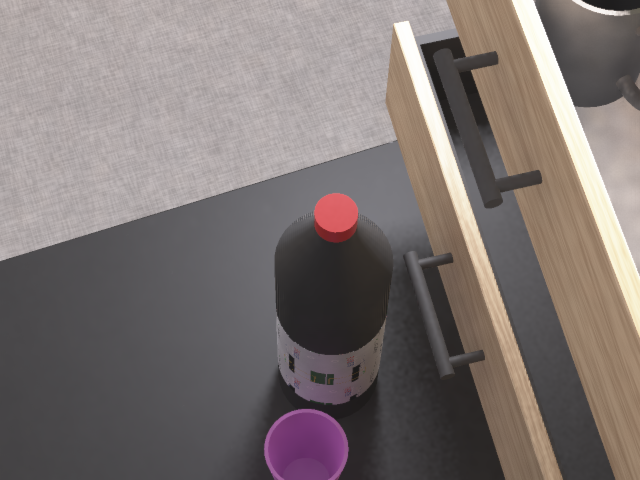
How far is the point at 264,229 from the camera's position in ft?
4.32

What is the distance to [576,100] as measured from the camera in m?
0.87

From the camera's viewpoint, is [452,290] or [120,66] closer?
[452,290]

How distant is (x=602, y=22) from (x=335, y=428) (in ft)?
1.52

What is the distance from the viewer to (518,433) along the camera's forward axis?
981 millimetres

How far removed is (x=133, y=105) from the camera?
2.37 metres

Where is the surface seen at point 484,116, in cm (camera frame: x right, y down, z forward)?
(13.8, -10.4, 119.1)

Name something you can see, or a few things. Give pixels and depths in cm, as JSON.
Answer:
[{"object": "bottle", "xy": [331, 307], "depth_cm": 102.2}]

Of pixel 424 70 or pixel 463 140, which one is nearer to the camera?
pixel 463 140

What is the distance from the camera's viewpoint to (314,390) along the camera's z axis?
1.17 meters

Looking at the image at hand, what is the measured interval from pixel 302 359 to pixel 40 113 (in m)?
1.35

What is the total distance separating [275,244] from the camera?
51.55 inches

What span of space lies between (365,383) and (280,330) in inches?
4.26

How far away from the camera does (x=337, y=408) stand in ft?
3.97

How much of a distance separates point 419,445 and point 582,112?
441 millimetres

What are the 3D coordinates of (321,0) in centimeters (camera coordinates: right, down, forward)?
(0.3, -41.6, 246.5)

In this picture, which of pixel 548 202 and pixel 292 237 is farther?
pixel 292 237

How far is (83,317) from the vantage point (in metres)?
1.27
